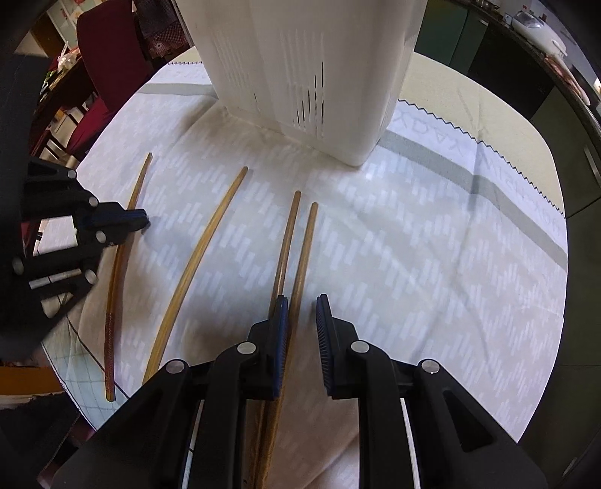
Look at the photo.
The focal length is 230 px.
Q: Given 20 centimeters, is the spot at pixel (146,371) nearer the camera than that? True or false?
A: true
Q: I'm wondering how far the spot at pixel (315,303) is from the spot at pixel (352,236). Give it in centimetres.
A: 5
Q: Please determine how far apart the spot at pixel (146,371) and the spot at pixel (290,193) are. Give it in centimetres.
A: 17
Q: Camera-to-spot at pixel (330,368) range (centimetres)?
A: 7
